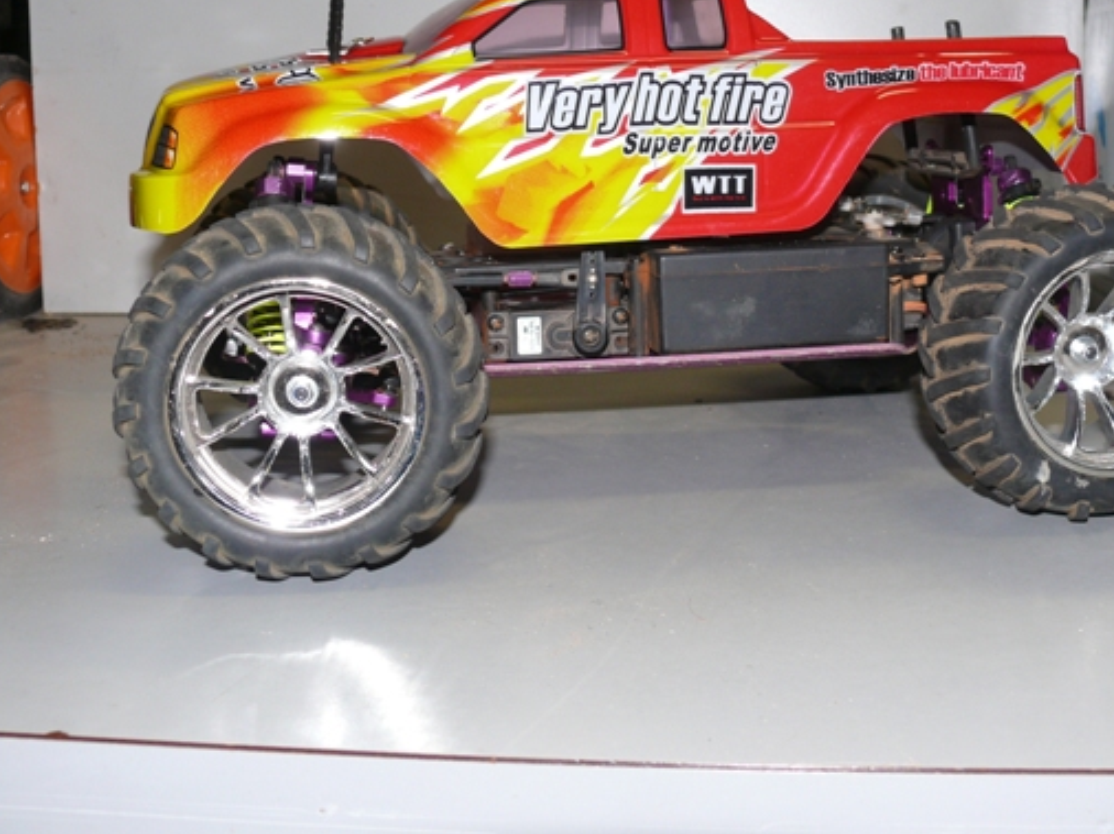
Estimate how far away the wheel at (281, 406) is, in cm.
48.3
